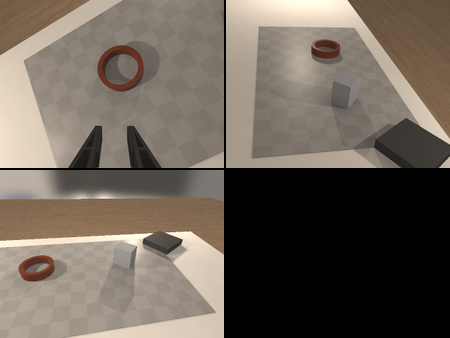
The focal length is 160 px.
Tell me how far it is between the spot at (8,96) and the spot at (4,87).
(1) 0.032 m
(2) 0.057 m
Answer: (1)
Range to the spot at (138,37)?
(1) 0.353 m
(2) 0.518 m
(3) 0.241 m
(4) 0.164 m
Answer: (1)
What's the depth to the spot at (187,61)?
(1) 0.574 m
(2) 1.891 m
(3) 1.041 m
(4) 0.316 m
Answer: (4)
How far away from the viewer does the spot at (4,87) sit?
(1) 0.413 m
(2) 0.892 m
(3) 0.607 m
(4) 0.281 m
Answer: (1)
Depth reading at the spot at (203,111)?
(1) 0.073 m
(2) 0.146 m
(3) 0.290 m
(4) 0.577 m
Answer: (3)
Tell me which of the spot at (38,74) and the spot at (220,17) sits nearer to the lens.
(1) the spot at (220,17)
(2) the spot at (38,74)
Answer: (1)
